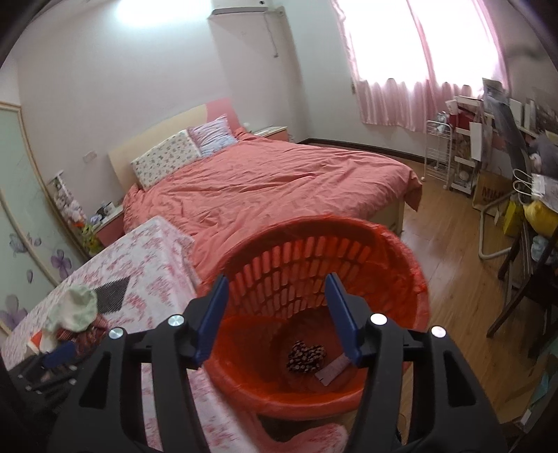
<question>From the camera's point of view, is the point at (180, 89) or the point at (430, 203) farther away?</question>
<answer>point at (180, 89)</answer>
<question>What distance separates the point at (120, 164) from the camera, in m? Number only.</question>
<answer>1.68</answer>
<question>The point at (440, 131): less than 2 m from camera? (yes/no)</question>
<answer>yes</answer>
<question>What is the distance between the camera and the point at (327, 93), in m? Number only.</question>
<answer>2.36</answer>
